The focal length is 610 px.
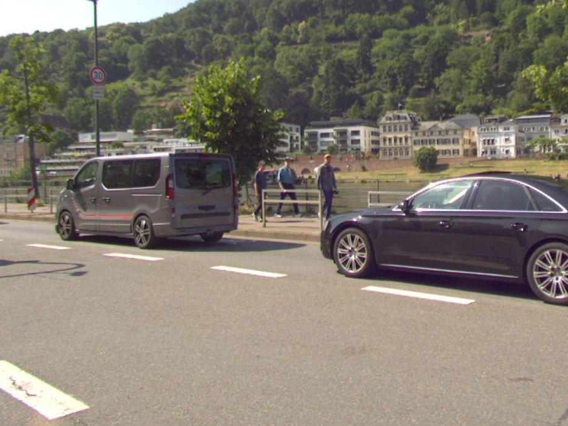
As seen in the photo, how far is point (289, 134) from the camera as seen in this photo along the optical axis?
780 inches

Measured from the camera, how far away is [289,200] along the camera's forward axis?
17954 millimetres

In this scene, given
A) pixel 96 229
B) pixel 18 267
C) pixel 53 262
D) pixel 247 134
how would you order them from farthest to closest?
pixel 247 134 > pixel 96 229 > pixel 53 262 > pixel 18 267

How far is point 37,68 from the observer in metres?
28.5

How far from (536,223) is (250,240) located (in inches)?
348

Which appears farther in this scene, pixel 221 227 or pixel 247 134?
pixel 247 134

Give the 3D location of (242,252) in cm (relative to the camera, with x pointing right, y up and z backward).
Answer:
(-77, -73, -1215)

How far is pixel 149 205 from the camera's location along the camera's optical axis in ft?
41.6

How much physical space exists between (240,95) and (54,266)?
1000 centimetres

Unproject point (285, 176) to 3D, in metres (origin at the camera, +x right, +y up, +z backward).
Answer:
(0.06, 1.01, -17.89)

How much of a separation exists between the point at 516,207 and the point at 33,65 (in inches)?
977

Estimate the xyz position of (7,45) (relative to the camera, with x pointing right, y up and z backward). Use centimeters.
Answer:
(-1150, 689, -2698)

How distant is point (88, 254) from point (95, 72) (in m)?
10.3

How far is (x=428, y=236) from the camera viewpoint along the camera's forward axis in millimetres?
7709

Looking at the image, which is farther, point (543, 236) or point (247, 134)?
point (247, 134)

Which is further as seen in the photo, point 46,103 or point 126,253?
point 46,103

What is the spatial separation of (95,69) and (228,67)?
16.6ft

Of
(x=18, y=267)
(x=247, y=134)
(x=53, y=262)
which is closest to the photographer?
(x=18, y=267)

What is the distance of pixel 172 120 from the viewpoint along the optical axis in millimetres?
19068

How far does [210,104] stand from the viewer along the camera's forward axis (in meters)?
19.1

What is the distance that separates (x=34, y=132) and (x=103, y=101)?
26.6 feet

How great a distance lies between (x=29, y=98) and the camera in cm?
2816

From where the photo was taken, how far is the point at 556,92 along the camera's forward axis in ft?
38.0
